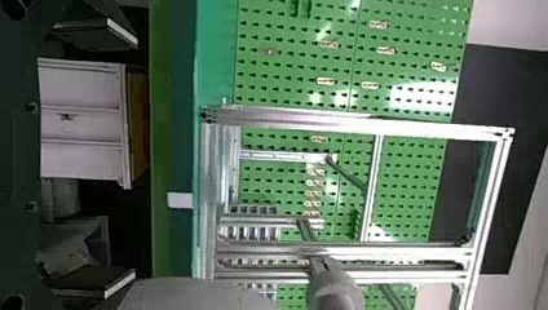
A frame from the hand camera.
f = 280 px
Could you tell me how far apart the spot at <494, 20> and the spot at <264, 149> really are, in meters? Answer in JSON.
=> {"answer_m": 1.232}
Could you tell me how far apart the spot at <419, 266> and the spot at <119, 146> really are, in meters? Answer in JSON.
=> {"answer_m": 0.804}
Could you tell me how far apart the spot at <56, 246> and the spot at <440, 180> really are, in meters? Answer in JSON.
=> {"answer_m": 1.628}
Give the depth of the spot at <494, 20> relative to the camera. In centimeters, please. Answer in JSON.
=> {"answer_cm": 128.9}
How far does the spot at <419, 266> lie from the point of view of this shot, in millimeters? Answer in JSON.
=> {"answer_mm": 440}
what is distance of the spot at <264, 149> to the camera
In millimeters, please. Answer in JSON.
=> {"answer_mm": 1194}
